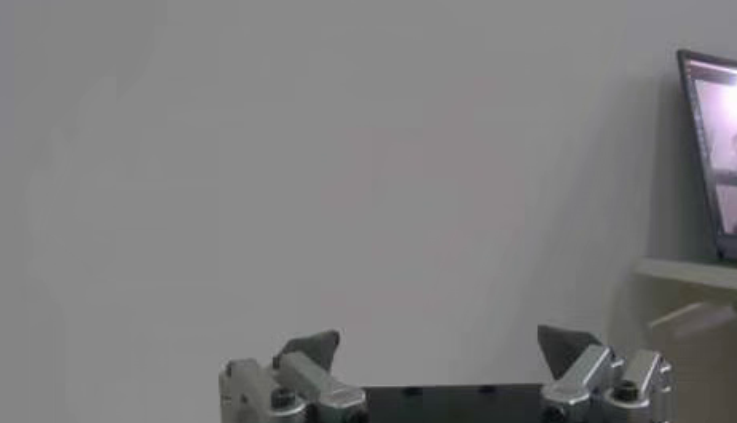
The estimated depth of point (417, 165) from the camera is 53.6 centimeters.
In camera coordinates, point (492, 217) has a depth of 55.6 centimeters.
Measured from the camera, point (340, 313) is 52.2 centimeters away.
The 3D distance between point (570, 109) and point (340, 313) comes to 33.7 centimeters.
